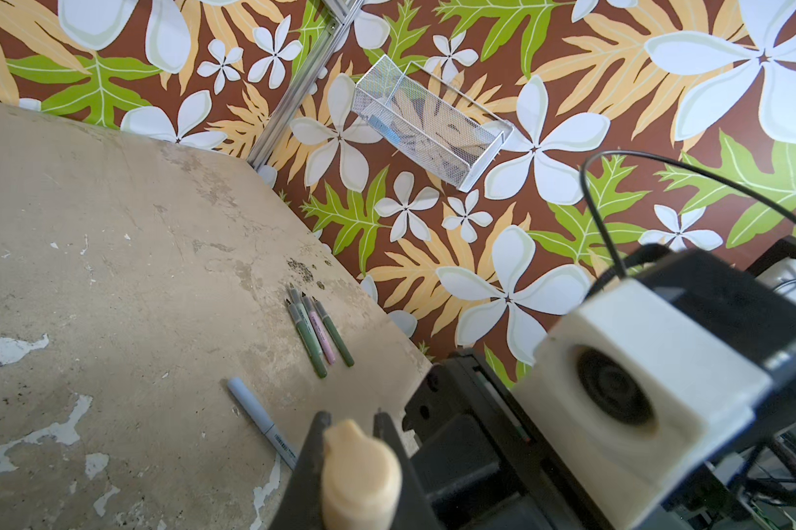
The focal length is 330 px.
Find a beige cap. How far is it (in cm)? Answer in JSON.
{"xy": [360, 483], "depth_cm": 6.3}
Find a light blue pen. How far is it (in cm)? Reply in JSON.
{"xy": [243, 395], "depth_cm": 31.8}
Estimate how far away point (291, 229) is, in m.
0.683
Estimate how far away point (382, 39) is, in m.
0.731
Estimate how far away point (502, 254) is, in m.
0.663
